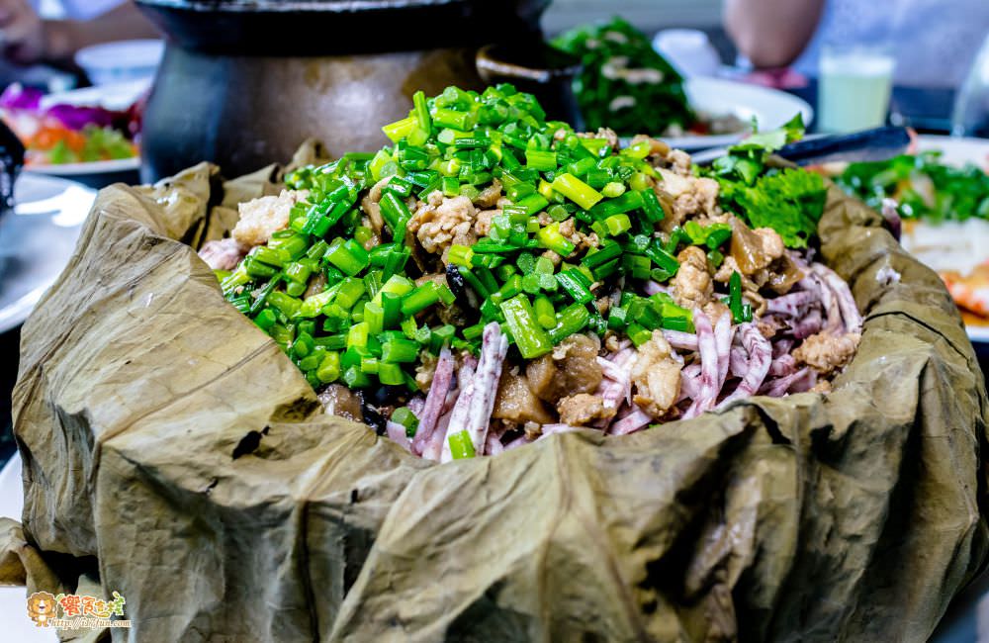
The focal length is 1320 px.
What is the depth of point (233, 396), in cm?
52.9
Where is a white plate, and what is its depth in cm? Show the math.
Position in the image: (738, 108)
Opposite edges: (663, 137), (807, 104)
Size in pixels = √((807 − 663)² + (137 − 104)²) = 148 px
Actual size ≈ 11.8 cm
Depth = focal length × actual size ÷ size in pixels = 1320 × 11.8 ÷ 148 = 105.2 cm
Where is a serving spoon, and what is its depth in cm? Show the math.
Position in the image: (834, 148)
Opposite edges: (691, 158), (909, 140)
Size in pixels = √((909 − 691)² + (158 − 140)²) = 219 px
Actual size ≈ 11.5 cm
Depth = focal length × actual size ÷ size in pixels = 1320 × 11.5 ÷ 219 = 69.3 cm
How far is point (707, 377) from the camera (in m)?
0.570
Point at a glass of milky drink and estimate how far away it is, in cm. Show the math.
Position in the image: (854, 87)
Opposite edges: (839, 132), (867, 45)
Size in pixels = √((867 − 839)² + (132 − 45)²) = 91 px
Actual size ≈ 7.7 cm
Depth = focal length × actual size ÷ size in pixels = 1320 × 7.7 ÷ 91 = 111.7 cm
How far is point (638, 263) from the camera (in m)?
0.586
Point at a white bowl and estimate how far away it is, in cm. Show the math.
Position in the image: (121, 60)
Opposite edges: (77, 64), (161, 55)
Size in pixels = √((161 − 77)² + (64 − 55)²) = 84 px
Actual size ≈ 8.1 cm
Depth = focal length × actual size ÷ size in pixels = 1320 × 8.1 ÷ 84 = 127.3 cm
